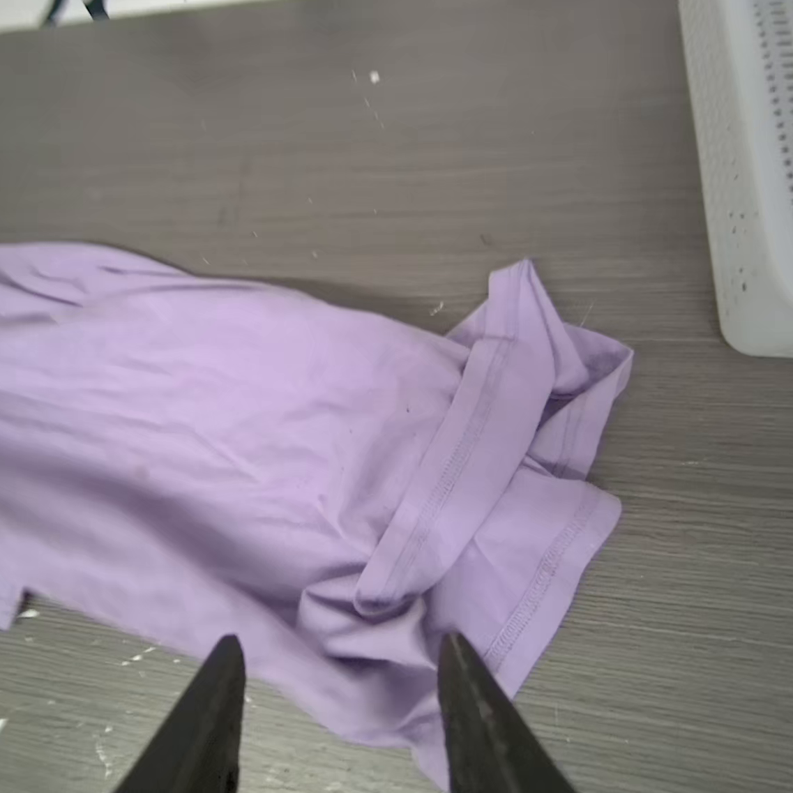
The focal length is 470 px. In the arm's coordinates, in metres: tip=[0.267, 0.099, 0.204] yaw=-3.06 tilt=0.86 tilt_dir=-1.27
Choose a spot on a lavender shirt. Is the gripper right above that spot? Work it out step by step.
Lavender shirt: pixel (199, 456)
Where the gripper would land: (418, 604)
Offset right in the image ≈ -0.143 m
Offset up in the image ≈ 0.086 m
Image right, in the arm's axes = (cos(yaw), sin(yaw)) = (cos(-3.06), sin(-3.06)) = (-0.997, -0.082)
Image up, in the arm's axes = (-sin(yaw), cos(yaw)) = (0.082, -0.997)
Move = offset right × image right + offset up × image up = -0.143 × (-0.997, -0.082) + 0.086 × (0.082, -0.997) = (0.150, -0.074) m
Target = tip + move = (0.267, 0.099) + (0.150, -0.074) = (0.417, 0.025) m
Length of the move = √(0.150² + (-0.074)²) = 0.167 m
Lined up (within 0.02 m)? 0.167 ≥ 0.02, so no
